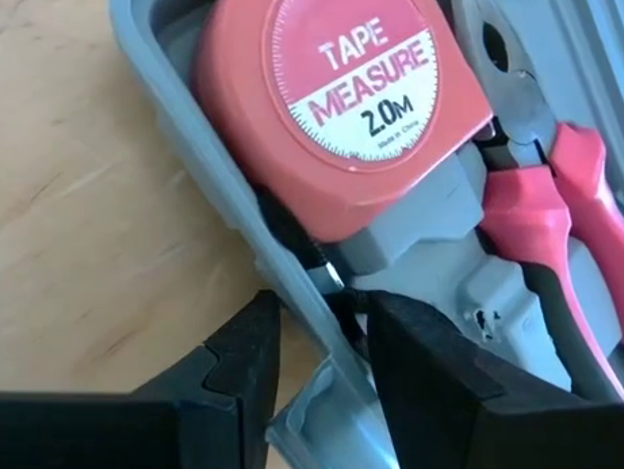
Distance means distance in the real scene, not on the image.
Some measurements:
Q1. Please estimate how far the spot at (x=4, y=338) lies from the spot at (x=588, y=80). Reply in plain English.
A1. About 183 mm.

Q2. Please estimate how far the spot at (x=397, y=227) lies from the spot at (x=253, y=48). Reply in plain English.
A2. About 47 mm.

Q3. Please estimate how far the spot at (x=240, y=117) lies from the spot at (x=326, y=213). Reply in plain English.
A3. About 24 mm.

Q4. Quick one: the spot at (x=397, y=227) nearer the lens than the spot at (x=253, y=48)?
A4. No

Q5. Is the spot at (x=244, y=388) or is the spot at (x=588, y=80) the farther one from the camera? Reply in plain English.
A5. Farther: the spot at (x=588, y=80)

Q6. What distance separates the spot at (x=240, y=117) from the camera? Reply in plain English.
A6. It's 76 mm away.

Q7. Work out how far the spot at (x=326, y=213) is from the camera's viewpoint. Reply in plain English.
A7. The spot at (x=326, y=213) sits about 84 mm away.

